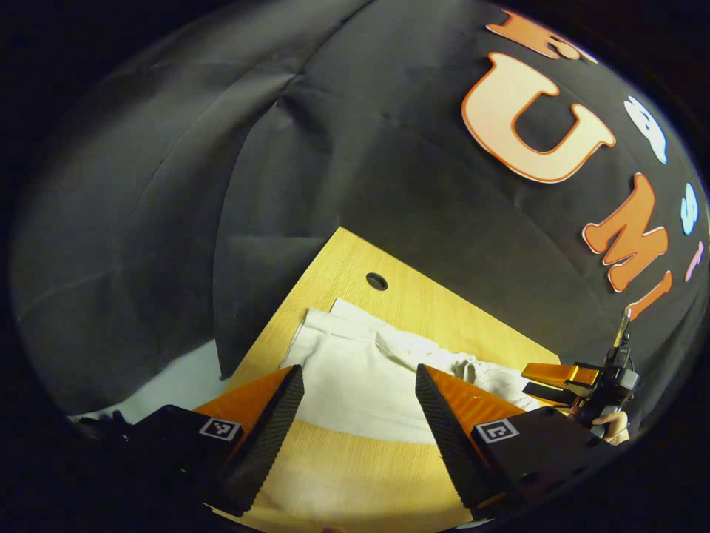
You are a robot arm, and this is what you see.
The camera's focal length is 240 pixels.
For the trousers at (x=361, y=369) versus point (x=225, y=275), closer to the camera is the trousers at (x=361, y=369).
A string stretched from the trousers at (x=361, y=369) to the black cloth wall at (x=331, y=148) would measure 0.46 m.
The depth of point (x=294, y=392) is 0.12 m.
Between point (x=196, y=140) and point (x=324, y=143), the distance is 0.26 m.
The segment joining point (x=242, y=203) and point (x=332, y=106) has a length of 0.30 m.
